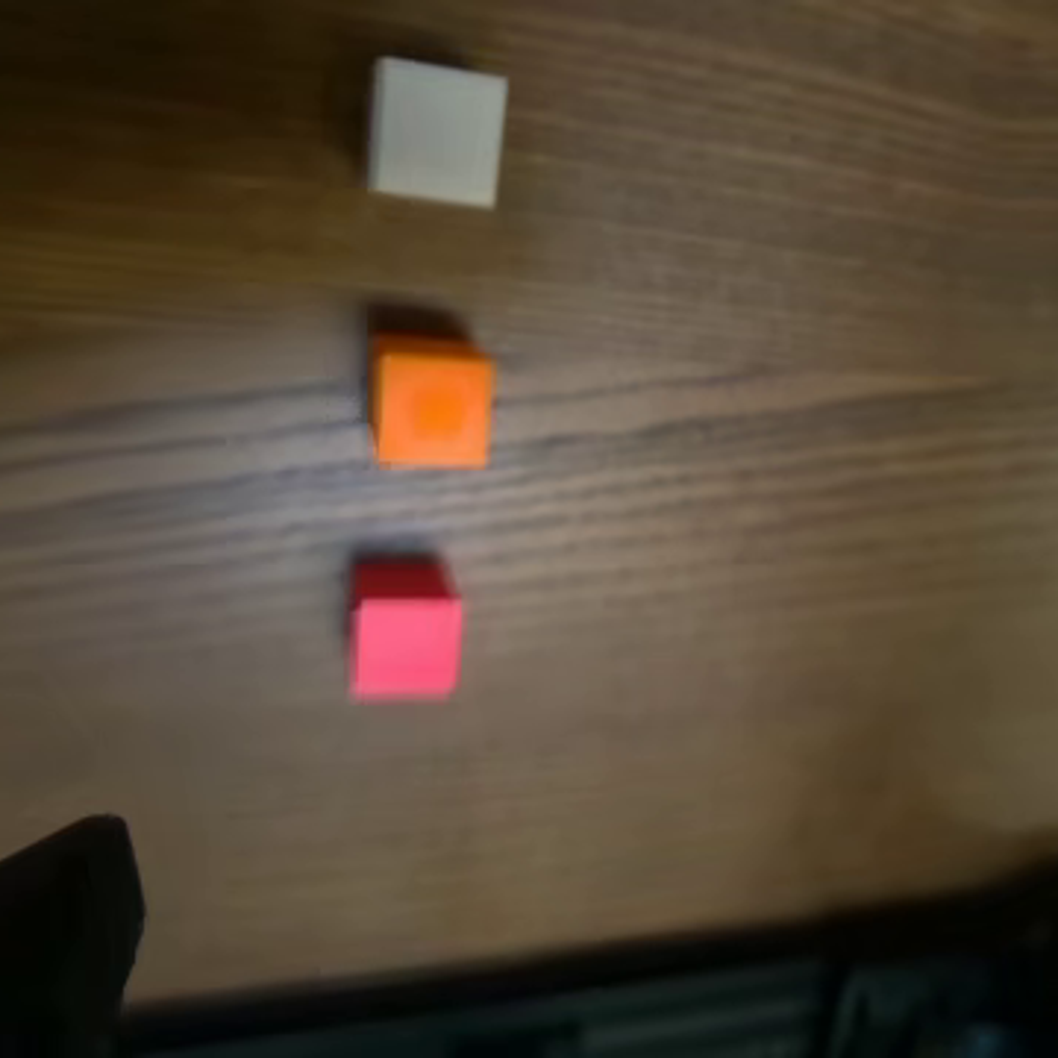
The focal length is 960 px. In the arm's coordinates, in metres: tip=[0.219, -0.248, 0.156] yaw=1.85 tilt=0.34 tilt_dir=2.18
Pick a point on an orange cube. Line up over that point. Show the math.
Orange cube: at (436, 377)
Spot straight below the gripper: (406, 481)
Gap right in the image ≈ 0.007 m
Gap up in the image ≈ 0.024 m
Image right, in the arm's axes = (cos(yaw), sin(yaw)) = (cos(1.85), sin(1.85)) = (-0.276, 0.961)
Image up, in the arm's axes = (-sin(yaw), cos(yaw)) = (-0.961, -0.276)
Move = gap right × image right + gap up × image up = 0.007 × (-0.276, 0.961) + 0.024 × (-0.961, -0.276) = (-0.025, 0.000) m
Goal = tip + move = (0.219, -0.248) + (-0.025, 0.000) = (0.194, -0.248) m
Length of the move = √((-0.025)² + 0.000²) = 0.025 m
Already lined up (within 0.02 m)? 0.025 ≥ 0.02, so no
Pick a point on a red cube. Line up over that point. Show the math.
Red cube: at (409, 612)
Spot straight below the gripper: (406, 481)
Gap right in the image ≈ 0.000 m
Gap up in the image ≈ -0.034 m
Image right, in the arm's axes = (cos(yaw), sin(yaw)) = (cos(1.85), sin(1.85)) = (-0.276, 0.961)
Image up, in the arm's axes = (-sin(yaw), cos(yaw)) = (-0.961, -0.276)
Move = gap right × image right + gap up × image up = 0.000 × (-0.276, 0.961) + (-0.034) × (-0.961, -0.276) = (0.033, 0.009) m
Goal = tip + move = (0.219, -0.248) + (0.033, 0.009) = (0.252, -0.239) m
Length of the move = √(0.033² + 0.009²) = 0.034 m
Already lined up (within 0.02 m)? 0.034 ≥ 0.02, so no
